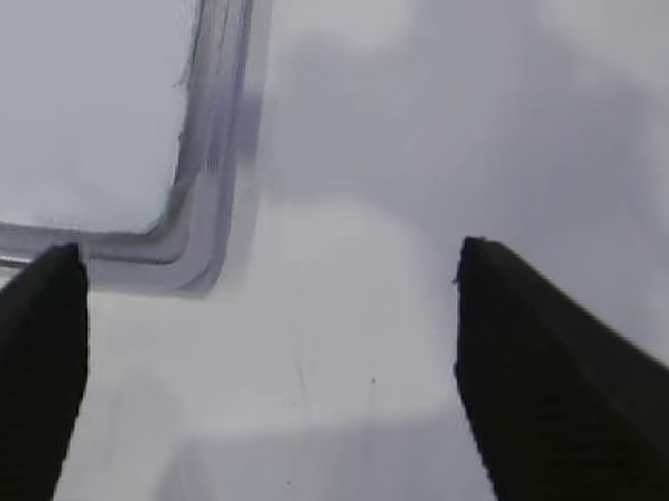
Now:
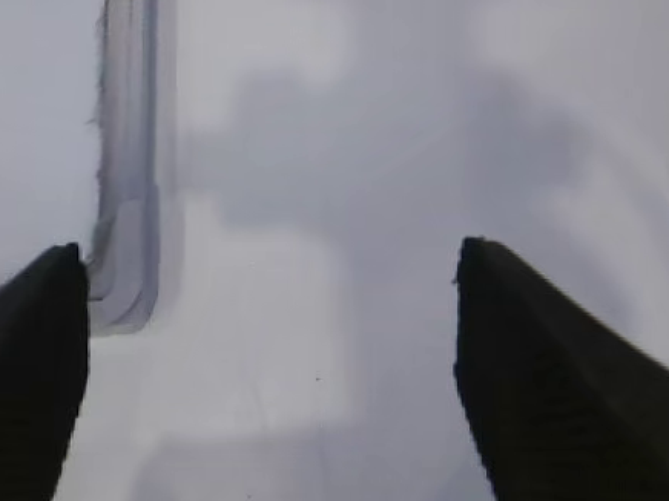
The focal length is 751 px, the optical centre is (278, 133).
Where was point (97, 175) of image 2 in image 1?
[179, 137]
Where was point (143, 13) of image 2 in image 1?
out of view
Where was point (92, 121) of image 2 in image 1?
[180, 83]
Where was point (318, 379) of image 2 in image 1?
[371, 374]
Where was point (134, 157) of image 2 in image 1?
[217, 123]
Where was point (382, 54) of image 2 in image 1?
[481, 53]
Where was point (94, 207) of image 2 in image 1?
[172, 168]
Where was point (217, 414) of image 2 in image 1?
[267, 391]
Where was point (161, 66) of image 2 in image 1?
[254, 33]
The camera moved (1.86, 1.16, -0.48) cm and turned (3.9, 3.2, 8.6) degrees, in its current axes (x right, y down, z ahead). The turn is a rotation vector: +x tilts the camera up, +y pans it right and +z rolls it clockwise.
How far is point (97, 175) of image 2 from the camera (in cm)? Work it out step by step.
In image 1: (179, 137)
Lens distortion: small
Corrected for the turn = (179, 137) rotated by (-3.9, -3.2, -8.6) degrees = (141, 206)
Parallax in x = 141 − 97 = 44 px
Pixels from centre = 141 − 278 = -137 px
Depth = (focal length × move right − pixels from centre × move ahead) / parallax = (751 × 1.86 − (-137) × (-0.48)) / 44 = (1396.86 − 65.76) / 44 = 1331.1 / 44 = 30.3 cm
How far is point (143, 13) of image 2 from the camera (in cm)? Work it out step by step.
In image 1: out of view, so can't triangulate
Depth by eye ≈ 33.3 cm
